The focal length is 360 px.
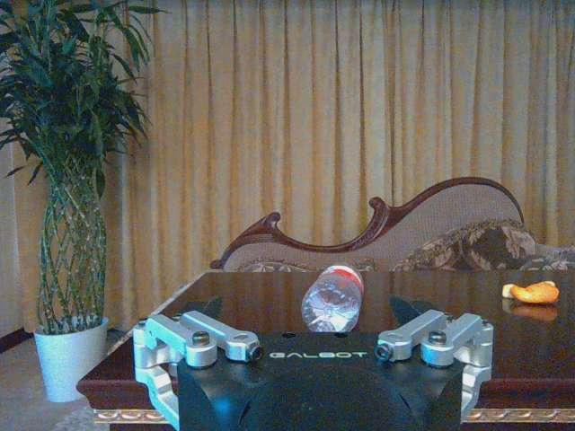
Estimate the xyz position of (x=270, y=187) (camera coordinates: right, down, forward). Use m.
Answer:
(-0.131, -0.227, 2.453)

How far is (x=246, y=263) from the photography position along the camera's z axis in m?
1.771

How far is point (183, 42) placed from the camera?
2404mm

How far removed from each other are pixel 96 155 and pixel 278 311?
1.670 meters

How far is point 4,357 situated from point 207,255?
4.567ft

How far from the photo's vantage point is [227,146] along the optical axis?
2447 millimetres

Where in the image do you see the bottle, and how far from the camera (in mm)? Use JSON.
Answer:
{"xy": [334, 296], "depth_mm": 382}

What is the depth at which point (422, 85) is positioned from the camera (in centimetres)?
245.8

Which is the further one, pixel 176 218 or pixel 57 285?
pixel 176 218

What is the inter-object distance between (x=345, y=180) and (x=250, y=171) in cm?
65.8

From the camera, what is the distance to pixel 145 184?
96.27 inches

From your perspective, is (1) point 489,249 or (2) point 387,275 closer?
(2) point 387,275

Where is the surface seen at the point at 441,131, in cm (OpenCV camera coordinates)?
(106.1, -61.9, 246.8)

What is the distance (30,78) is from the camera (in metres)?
1.609

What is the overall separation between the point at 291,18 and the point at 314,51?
0.276 metres

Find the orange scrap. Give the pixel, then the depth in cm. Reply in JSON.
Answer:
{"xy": [535, 292], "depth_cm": 51.3}

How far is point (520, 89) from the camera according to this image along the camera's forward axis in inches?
96.64

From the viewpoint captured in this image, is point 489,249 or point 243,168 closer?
point 489,249

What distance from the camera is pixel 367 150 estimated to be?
7.913 feet
